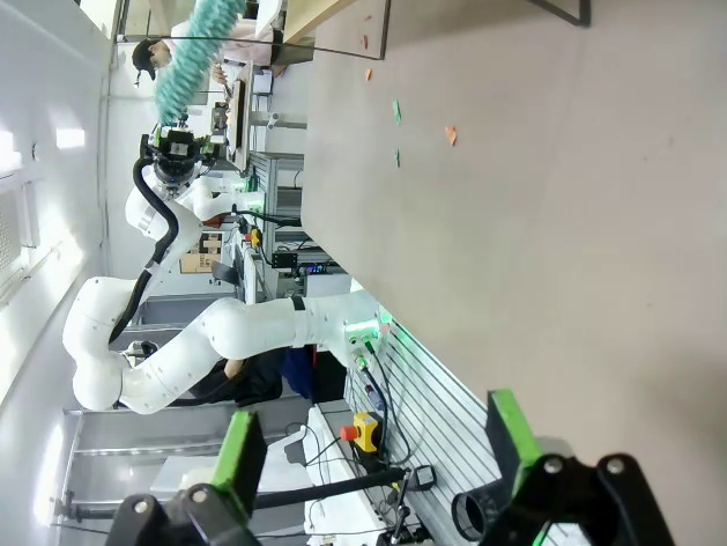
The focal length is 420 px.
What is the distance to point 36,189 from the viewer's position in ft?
10.059

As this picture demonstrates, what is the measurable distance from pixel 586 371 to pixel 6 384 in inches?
147.67

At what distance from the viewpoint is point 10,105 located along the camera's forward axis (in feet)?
8.117

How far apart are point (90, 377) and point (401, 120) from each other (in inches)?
30.11

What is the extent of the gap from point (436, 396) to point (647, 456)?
494mm

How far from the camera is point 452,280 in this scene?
0.520 m

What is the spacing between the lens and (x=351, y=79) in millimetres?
757

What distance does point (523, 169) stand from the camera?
40.1 centimetres

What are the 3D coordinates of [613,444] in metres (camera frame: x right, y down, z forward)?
(0.213, 0.143, 0.293)

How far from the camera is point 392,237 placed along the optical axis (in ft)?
2.114

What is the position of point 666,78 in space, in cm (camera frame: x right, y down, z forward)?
(22.4, -14.5, 23.0)

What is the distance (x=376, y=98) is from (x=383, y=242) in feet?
0.807

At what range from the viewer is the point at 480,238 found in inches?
18.40

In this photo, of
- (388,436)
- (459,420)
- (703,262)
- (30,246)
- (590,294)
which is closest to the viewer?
(703,262)

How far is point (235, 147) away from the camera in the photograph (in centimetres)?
202.0

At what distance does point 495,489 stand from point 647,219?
1.527 feet

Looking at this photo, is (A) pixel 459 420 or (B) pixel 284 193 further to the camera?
(B) pixel 284 193

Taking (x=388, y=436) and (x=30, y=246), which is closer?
(x=388, y=436)

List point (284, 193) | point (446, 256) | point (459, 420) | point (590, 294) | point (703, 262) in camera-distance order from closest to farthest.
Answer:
point (703, 262) → point (590, 294) → point (446, 256) → point (459, 420) → point (284, 193)

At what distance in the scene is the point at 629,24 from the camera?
0.823 ft

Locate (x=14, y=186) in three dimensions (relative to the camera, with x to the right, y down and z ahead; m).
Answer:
(-3.009, -0.777, 2.699)

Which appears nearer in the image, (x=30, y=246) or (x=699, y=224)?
(x=699, y=224)

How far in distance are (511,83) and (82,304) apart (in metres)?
0.887
